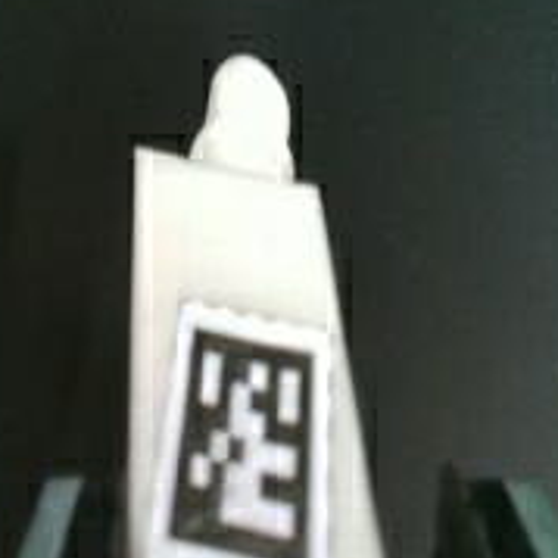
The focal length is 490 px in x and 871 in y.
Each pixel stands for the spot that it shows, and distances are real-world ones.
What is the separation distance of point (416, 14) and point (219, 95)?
0.09 m

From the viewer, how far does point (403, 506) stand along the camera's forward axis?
4.23 inches

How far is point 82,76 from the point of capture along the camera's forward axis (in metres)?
0.15

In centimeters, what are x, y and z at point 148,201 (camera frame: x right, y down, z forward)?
(-2.2, -0.7, 8.2)

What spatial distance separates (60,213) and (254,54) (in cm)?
6.5

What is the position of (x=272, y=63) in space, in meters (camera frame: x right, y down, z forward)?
(-0.002, -0.038, 0.155)

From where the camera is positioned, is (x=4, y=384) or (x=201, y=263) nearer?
(x=201, y=263)

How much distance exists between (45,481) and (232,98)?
62mm

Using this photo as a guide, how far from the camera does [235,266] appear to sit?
0.257 ft

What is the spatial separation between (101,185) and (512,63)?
0.13m

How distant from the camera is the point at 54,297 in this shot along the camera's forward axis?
12.1 centimetres

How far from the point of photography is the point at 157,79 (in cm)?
15.0

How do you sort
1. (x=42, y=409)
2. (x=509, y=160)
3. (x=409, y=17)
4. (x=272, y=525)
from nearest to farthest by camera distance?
(x=272, y=525), (x=42, y=409), (x=509, y=160), (x=409, y=17)

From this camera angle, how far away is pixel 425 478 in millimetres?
110

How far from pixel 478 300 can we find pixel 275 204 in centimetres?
6.7

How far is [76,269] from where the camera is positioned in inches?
4.89

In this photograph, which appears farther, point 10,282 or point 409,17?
point 409,17

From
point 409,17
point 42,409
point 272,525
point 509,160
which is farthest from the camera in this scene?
point 409,17

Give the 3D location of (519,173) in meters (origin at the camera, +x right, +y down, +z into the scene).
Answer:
(0.068, -0.017, 0.143)

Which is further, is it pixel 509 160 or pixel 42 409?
pixel 509 160

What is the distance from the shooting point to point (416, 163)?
0.469ft

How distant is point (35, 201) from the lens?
0.13m
